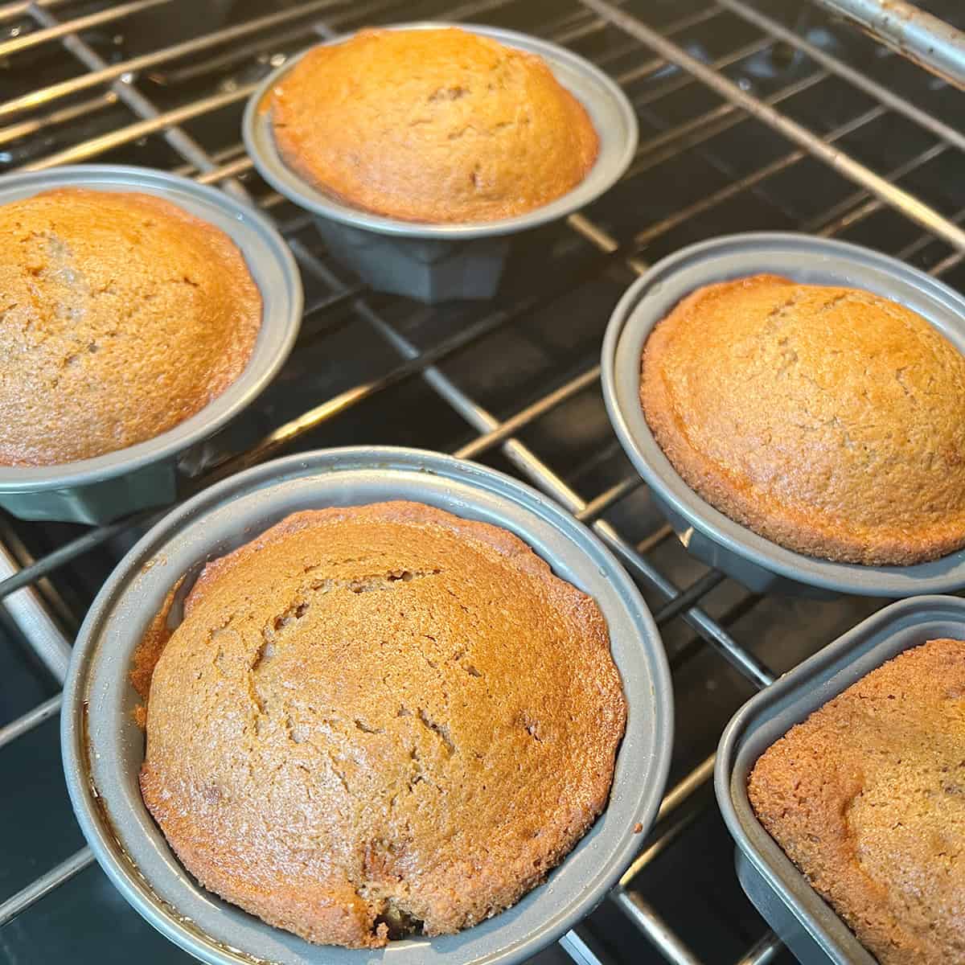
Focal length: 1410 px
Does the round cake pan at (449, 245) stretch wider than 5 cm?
yes
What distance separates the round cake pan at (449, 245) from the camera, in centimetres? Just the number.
38
